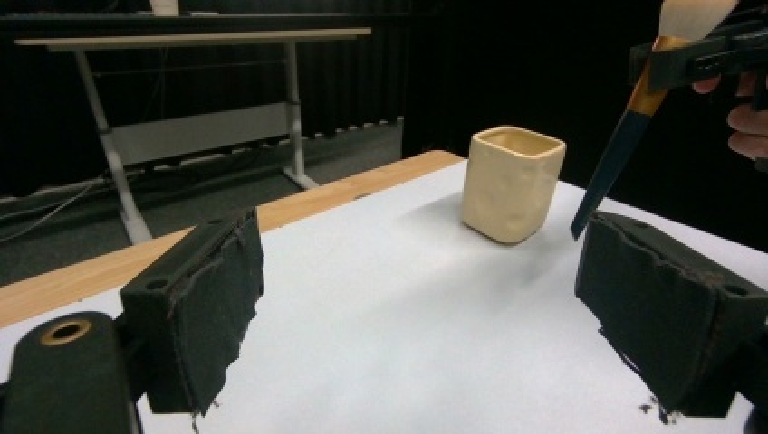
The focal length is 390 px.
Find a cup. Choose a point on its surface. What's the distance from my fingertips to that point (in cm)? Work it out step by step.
Where the fingertips would meet: pixel (417, 243), depth ≈ 11.4 cm
Cup: pixel (515, 156), depth ≈ 39.4 cm
Ahead = object depth - fingertip depth = 39.4 - 11.4 = 28.0 cm
Right of the fingertips ≈ 12.2 cm
Down from the fingertips ≈ -6.9 cm
Total distance = √(ahead² + right² + down²) = √(28.0² + 12.2² + (-6.9)²) = 31.3 cm
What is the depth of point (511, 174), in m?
0.404
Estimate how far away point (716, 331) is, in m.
0.063
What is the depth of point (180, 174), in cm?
201.5
